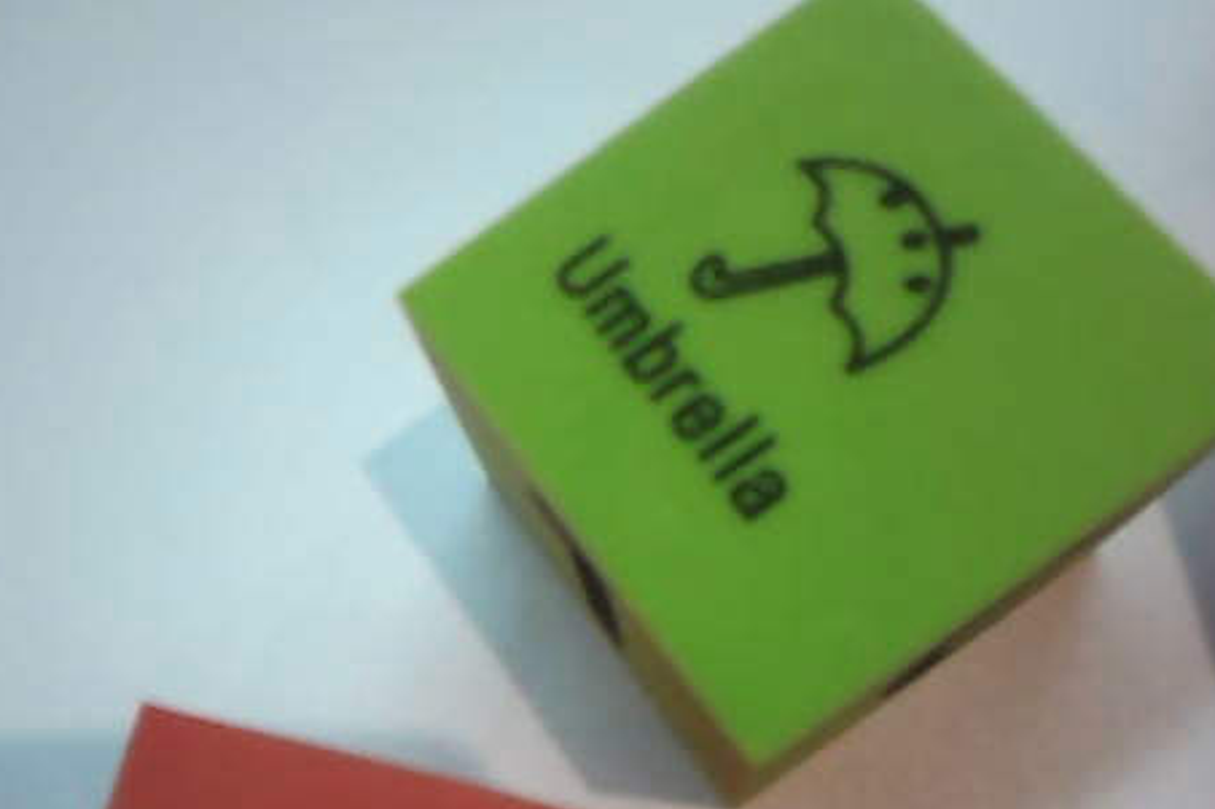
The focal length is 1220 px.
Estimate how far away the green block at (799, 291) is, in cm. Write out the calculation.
Physical size ≈ 5.0 cm
Endpoints: (661, 106), (1022, 591)
Apparent size = √((1022 − 661)² + (591 − 106)²) = 605 px
Depth = focal length × physical size ÷ apparent size = 1220 × 5.0 ÷ 605 = 10.1 cm
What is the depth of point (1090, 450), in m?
0.091
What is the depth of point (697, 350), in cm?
9.8
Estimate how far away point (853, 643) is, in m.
0.091
